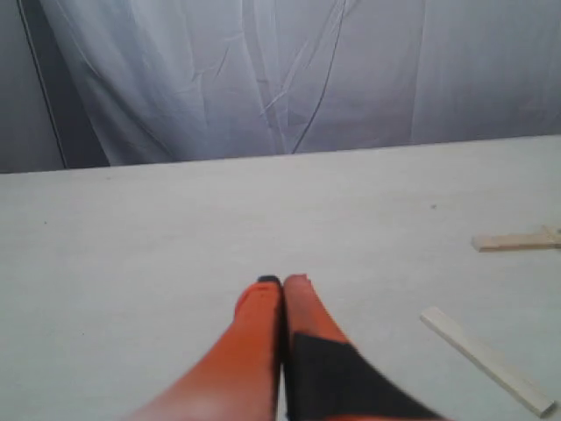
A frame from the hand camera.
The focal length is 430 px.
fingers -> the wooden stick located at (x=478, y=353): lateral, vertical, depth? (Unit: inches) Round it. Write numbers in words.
Right by six inches; down by seven inches; forward by seven inches.
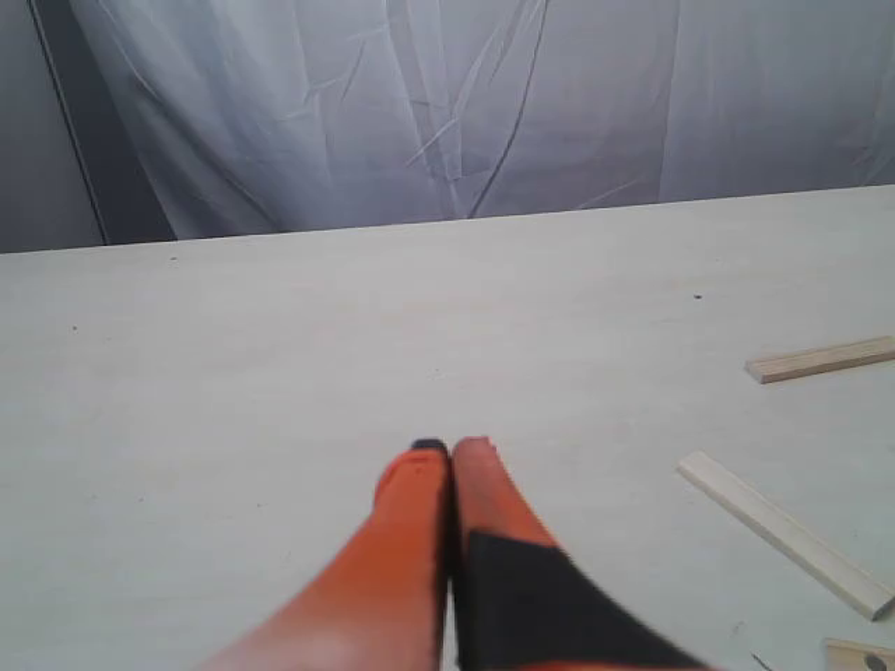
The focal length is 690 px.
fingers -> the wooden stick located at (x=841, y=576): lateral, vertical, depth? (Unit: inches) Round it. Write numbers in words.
Right by seven inches; down by six inches; forward by six inches.
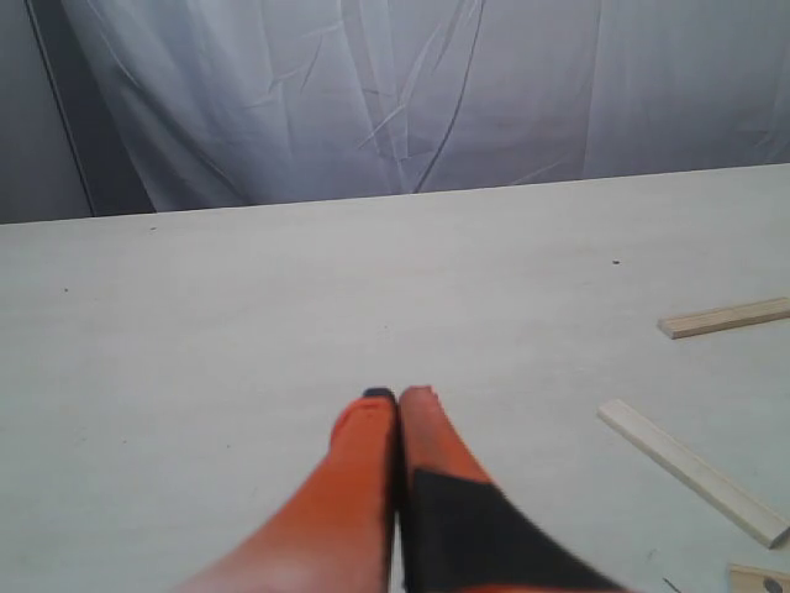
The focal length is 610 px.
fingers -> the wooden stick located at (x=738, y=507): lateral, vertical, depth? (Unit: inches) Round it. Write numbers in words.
Right by seven inches; down by six inches; forward by six inches.
